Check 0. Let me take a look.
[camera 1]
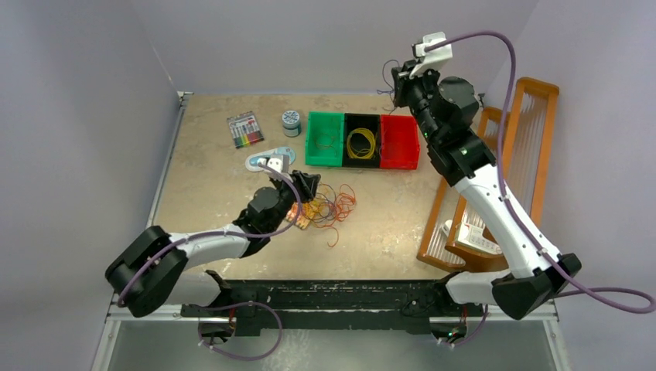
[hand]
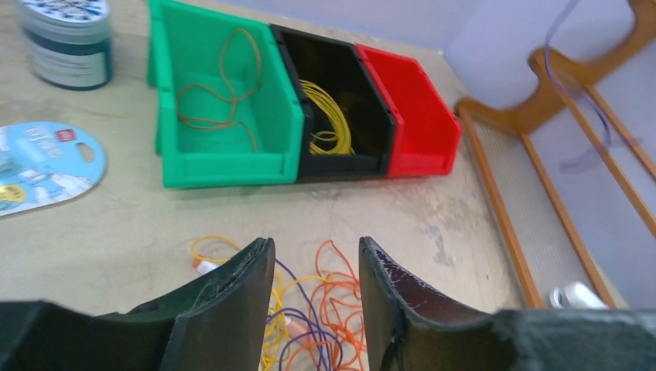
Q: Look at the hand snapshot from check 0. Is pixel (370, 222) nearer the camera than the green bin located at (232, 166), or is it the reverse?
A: the green bin located at (232, 166)
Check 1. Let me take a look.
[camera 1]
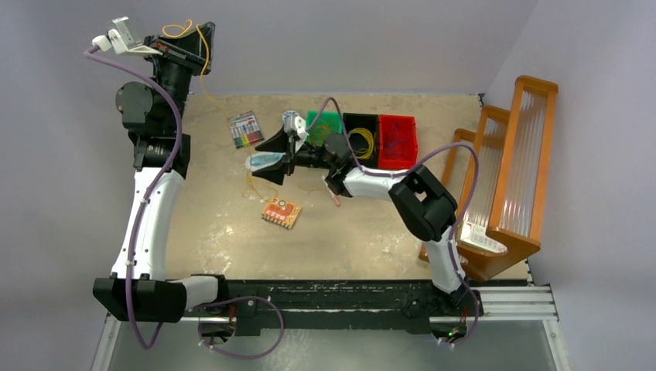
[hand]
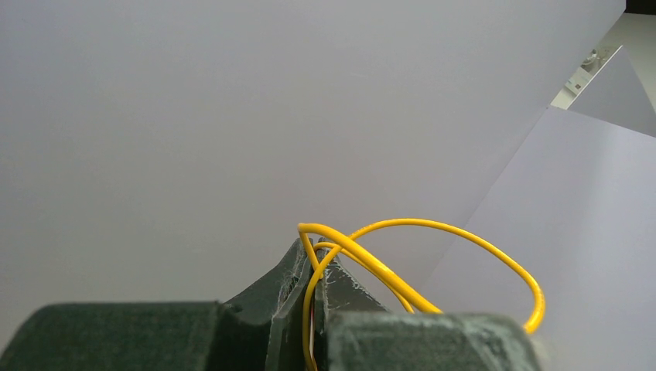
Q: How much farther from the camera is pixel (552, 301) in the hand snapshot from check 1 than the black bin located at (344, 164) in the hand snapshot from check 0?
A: 404 millimeters
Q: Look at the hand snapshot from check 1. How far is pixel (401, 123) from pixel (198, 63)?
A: roughly 378 millimeters
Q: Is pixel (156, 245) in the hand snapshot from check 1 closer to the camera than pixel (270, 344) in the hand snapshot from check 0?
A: no
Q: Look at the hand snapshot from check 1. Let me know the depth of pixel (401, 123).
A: roughly 647 millimeters
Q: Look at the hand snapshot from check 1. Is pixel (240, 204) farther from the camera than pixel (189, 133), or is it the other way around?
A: pixel (240, 204)
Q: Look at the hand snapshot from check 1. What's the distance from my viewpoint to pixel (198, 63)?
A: roughly 428 millimeters
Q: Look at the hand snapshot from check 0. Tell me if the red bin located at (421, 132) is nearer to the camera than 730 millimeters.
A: yes
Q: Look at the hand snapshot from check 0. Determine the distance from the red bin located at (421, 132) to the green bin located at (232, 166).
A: roughly 300 millimeters
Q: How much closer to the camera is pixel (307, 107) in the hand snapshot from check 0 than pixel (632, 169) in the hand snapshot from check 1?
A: 408 millimeters
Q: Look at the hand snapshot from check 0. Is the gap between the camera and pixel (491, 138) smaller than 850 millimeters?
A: yes
